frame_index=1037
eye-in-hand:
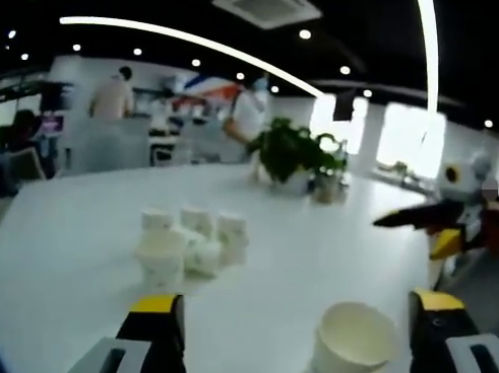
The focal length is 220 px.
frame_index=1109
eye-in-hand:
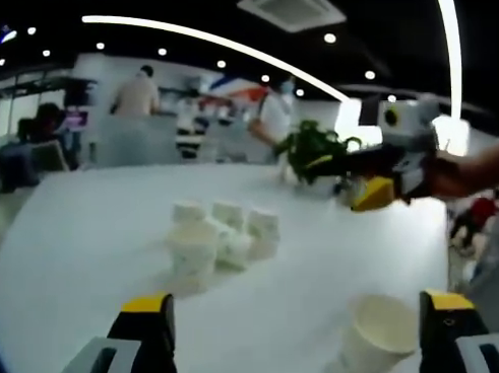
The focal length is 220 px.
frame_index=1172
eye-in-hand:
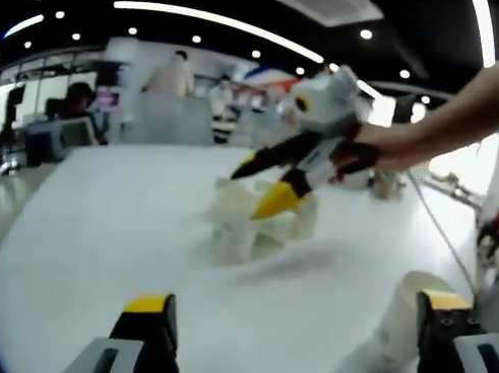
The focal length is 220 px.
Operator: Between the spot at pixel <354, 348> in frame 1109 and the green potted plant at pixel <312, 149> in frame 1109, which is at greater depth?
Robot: the green potted plant at pixel <312, 149> in frame 1109
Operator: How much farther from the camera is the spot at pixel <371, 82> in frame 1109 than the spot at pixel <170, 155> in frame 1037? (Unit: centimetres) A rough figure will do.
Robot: 154 centimeters
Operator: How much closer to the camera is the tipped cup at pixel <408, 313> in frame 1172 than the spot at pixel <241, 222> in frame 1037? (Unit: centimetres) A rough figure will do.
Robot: 25 centimeters
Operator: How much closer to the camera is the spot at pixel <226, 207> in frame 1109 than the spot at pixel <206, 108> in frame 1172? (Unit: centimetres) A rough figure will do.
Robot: 74 centimeters
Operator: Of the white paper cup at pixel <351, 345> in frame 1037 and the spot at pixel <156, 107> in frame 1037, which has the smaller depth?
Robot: the white paper cup at pixel <351, 345> in frame 1037
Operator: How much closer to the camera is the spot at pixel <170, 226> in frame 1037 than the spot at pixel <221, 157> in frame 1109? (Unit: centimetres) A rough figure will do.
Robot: 217 centimeters
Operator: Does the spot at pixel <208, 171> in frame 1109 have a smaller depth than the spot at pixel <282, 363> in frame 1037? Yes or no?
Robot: no
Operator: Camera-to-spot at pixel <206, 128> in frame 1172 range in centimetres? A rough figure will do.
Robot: 114 centimeters
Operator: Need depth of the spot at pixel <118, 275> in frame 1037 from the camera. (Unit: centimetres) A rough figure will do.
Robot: 28 centimeters
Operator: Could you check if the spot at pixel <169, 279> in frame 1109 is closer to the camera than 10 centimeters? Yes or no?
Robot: no
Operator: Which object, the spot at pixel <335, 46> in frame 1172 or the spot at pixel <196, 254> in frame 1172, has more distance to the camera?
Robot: the spot at pixel <335, 46> in frame 1172
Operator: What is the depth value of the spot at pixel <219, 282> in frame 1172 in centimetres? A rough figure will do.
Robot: 24 centimeters
